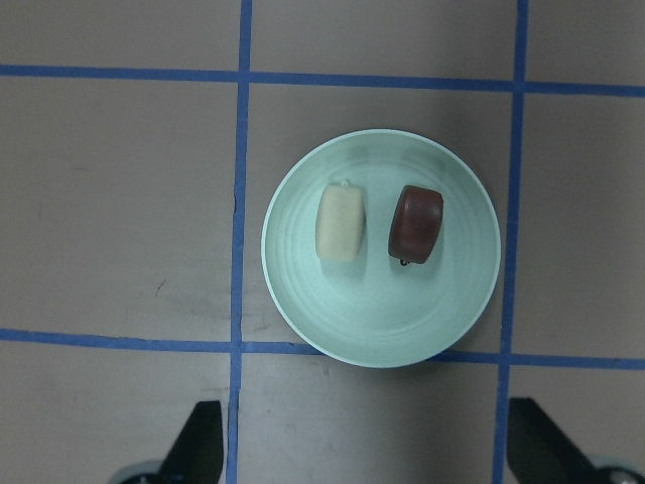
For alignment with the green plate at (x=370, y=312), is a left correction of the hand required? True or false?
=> False.
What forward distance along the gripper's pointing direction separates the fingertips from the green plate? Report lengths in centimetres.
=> 25.5 cm.
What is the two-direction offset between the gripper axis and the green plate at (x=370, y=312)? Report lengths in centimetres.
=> 2.8 cm right, then 3.1 cm down.
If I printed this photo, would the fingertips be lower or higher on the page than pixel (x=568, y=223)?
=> Lower.
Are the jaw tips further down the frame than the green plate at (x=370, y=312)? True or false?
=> True.
